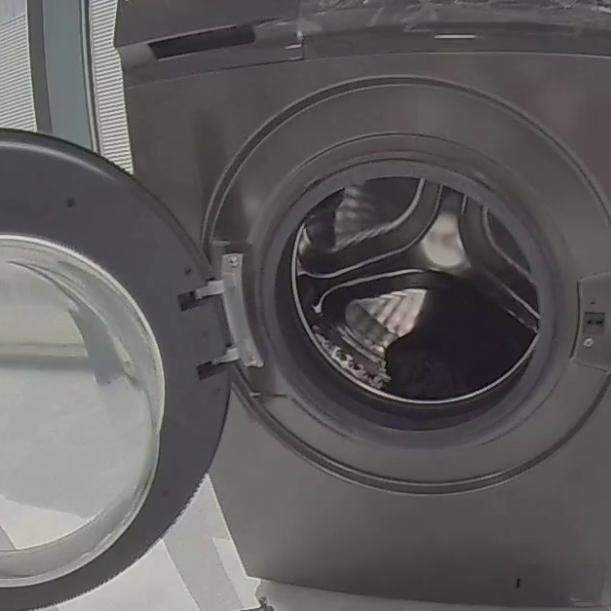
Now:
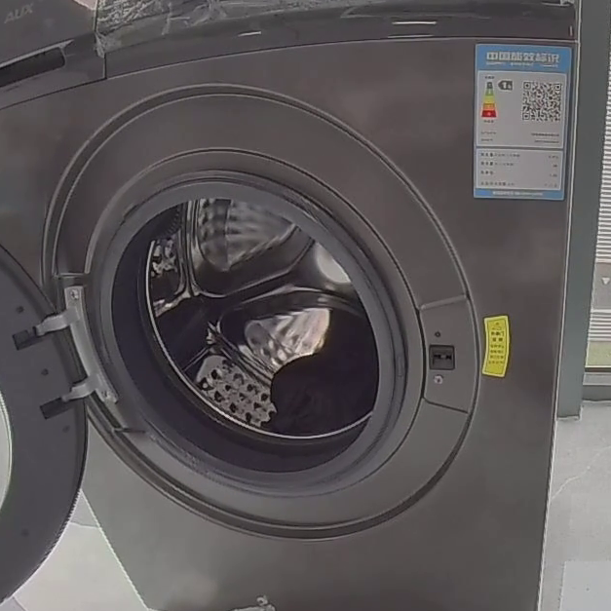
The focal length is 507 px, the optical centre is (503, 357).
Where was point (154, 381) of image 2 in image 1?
[298, 348]
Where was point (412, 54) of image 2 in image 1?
[599, 69]
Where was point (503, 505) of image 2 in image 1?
out of view
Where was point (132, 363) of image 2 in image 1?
[284, 329]
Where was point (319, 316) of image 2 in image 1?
[414, 297]
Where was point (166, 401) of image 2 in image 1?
[308, 368]
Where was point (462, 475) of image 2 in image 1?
[596, 428]
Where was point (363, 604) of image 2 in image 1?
[480, 558]
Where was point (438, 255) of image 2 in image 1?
[601, 236]
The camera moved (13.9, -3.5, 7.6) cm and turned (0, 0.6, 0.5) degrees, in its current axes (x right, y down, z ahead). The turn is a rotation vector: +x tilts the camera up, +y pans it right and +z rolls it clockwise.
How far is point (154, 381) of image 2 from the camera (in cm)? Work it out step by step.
In image 1: (298, 348)
Lens distortion: too large to triangulate
Depth by eye ~ 49.3 cm
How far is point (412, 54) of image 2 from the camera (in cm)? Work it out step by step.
In image 1: (599, 69)
Lens distortion: too large to triangulate
Depth by eye ~ 31.8 cm
